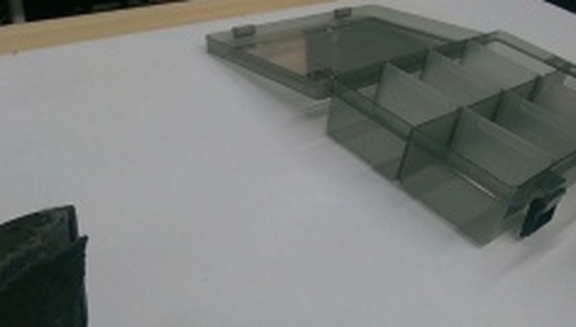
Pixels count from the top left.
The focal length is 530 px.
[request] point (93,106) or point (247,211) nearer to camera
[reply] Point (247,211).
[request] Camera distance of point (294,45)? [inches]
[reply] 17.7 inches.
[request] Report the depth value at point (474,181). [inches]
[reply] 10.4 inches.
[request] Distance of point (106,74) from the lens? [inches]
[reply] 14.8 inches.
[request] Give me the depth of point (240,108). [inches]
[reply] 14.3 inches.
